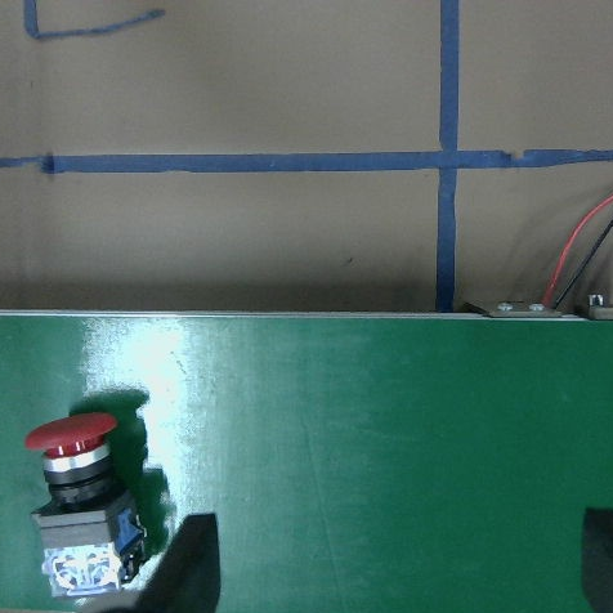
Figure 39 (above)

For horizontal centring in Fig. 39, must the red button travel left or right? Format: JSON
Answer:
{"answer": "right"}
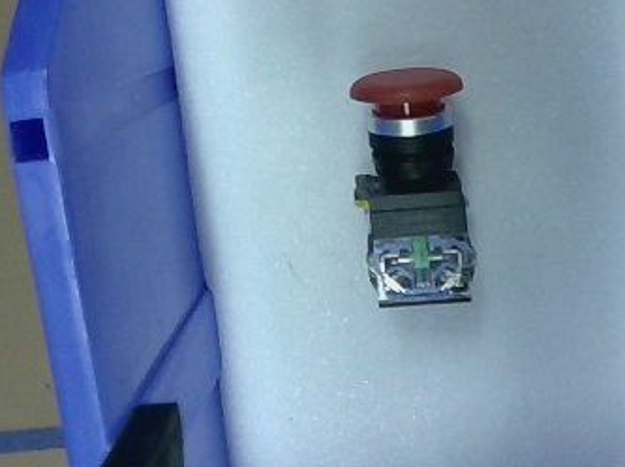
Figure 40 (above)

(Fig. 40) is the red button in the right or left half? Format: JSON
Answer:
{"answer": "right"}
